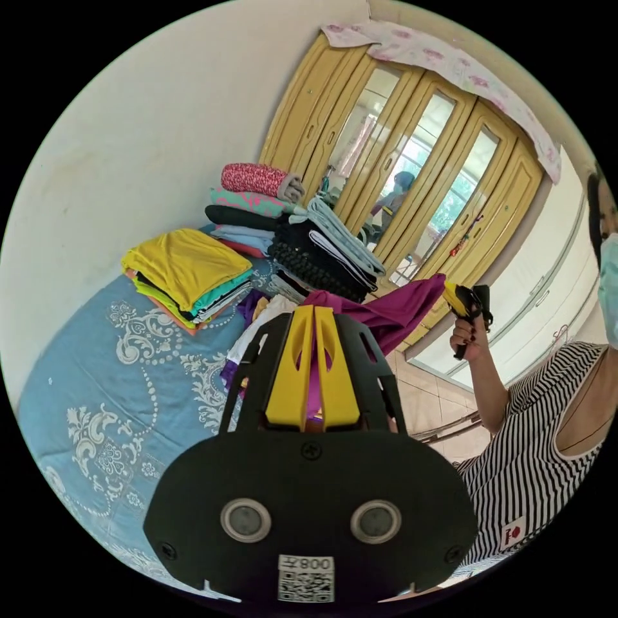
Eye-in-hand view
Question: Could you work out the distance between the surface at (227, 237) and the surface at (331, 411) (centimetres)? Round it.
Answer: about 101 cm

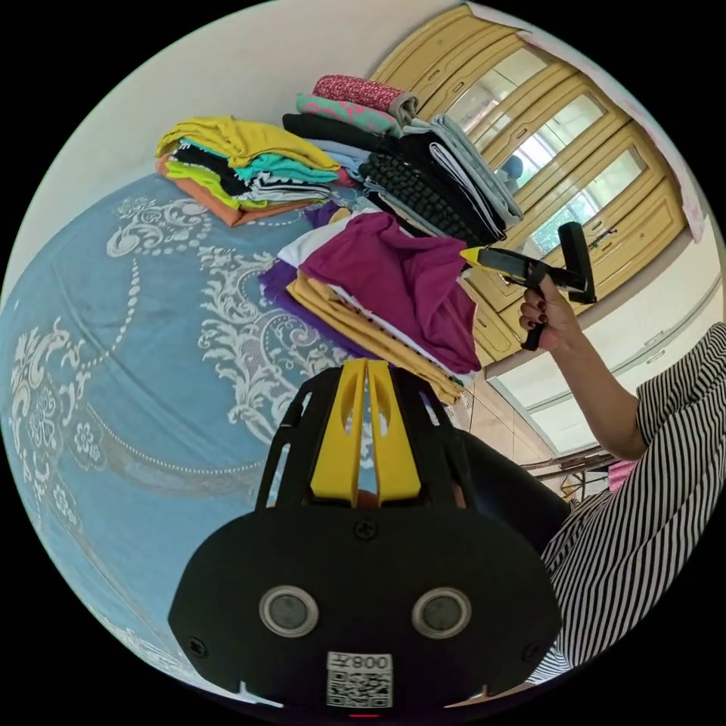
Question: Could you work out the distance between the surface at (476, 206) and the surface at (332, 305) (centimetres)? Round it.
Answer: about 51 cm

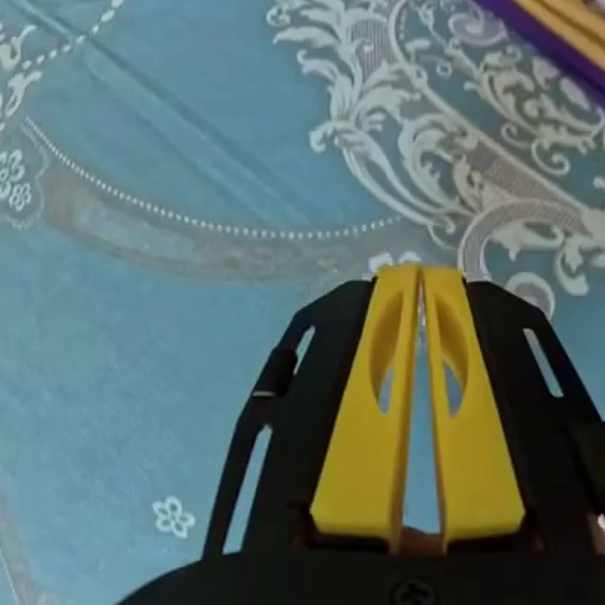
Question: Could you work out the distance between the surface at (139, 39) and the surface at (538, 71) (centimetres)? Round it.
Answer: about 29 cm

